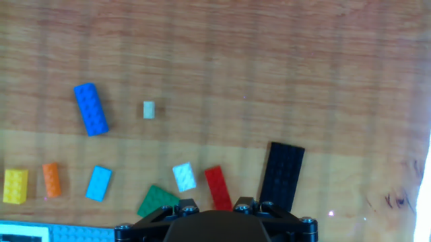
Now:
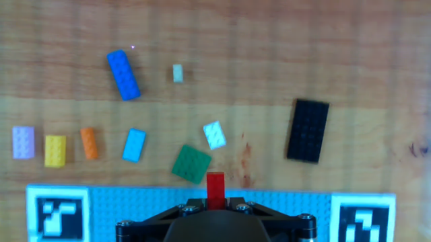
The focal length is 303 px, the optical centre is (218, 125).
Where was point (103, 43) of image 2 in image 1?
[71, 74]
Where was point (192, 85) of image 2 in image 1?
[163, 122]
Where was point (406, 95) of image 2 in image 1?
[384, 143]
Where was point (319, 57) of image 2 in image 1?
[296, 100]
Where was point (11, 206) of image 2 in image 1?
out of view
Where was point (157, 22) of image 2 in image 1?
[129, 55]
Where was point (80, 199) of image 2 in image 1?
[40, 237]
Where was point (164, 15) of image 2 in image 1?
[137, 48]
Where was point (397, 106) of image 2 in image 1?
[375, 154]
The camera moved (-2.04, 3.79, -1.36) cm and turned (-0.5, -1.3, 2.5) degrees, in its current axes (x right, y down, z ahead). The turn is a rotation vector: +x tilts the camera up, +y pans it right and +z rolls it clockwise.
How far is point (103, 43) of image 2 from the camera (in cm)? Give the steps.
Same point in image 1: (71, 74)
Lens distortion: small
Without the rotation = (71, 74) rotated by (0.5, 1.3, -2.5) degrees = (77, 78)
Shift in y = 78 - 43 = 35 px
Pixels from centre = 78 - 125 = -47 px
Depth = (focal length · move down - pixels from centre · move ahead) / shift = (303 · 3.79 - (-47) · (-1.36)) / 35 = (1148.37 - 63.92) / 35 = 1084.45 / 35 = 31.0 cm
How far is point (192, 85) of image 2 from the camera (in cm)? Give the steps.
Same point in image 1: (163, 122)
Lens distortion: small
Without the rotation = (163, 122) rotated by (0.5, 1.3, -2.5) degrees = (170, 122)
Shift in y = 122 - 85 = 37 px
Pixels from centre = 122 - 125 = -3 px
Depth = (focal length · move down - pixels from centre · move ahead) / shift = (303 · 3.79 - (-3) · (-1.36)) / 37 = (1148.37 - 4.08) / 37 = 1144.29 / 37 = 30.9 cm
